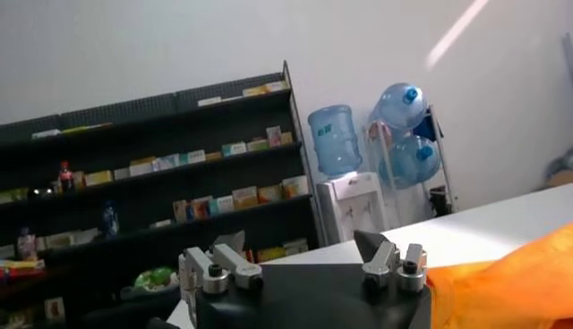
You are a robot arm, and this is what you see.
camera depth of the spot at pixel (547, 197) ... 67.9cm
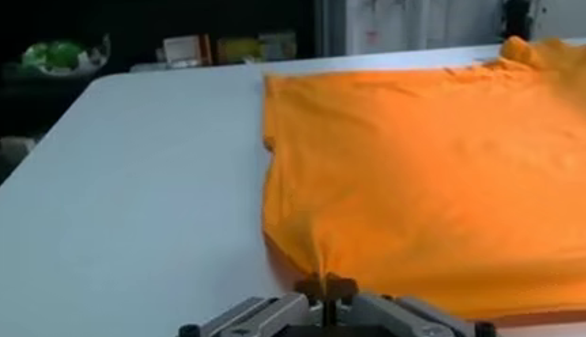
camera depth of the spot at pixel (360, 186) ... 35.9cm
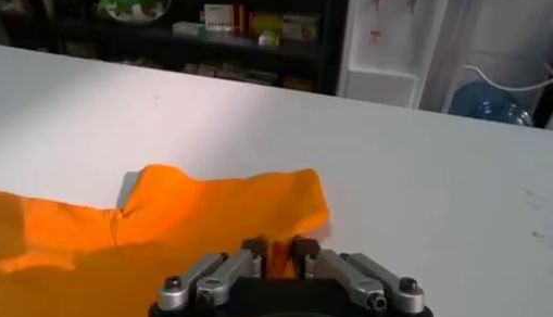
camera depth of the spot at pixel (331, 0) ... 128.3cm
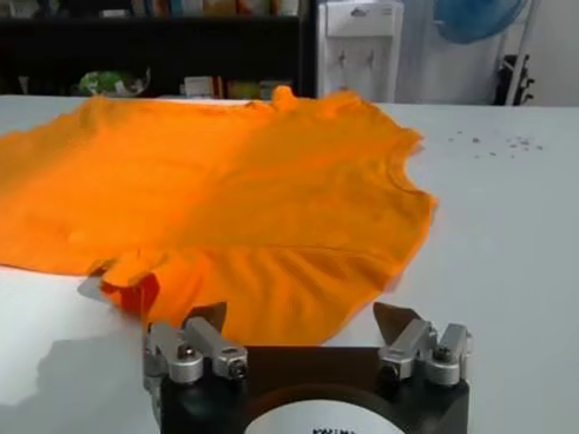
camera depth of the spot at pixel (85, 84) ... 181.6cm
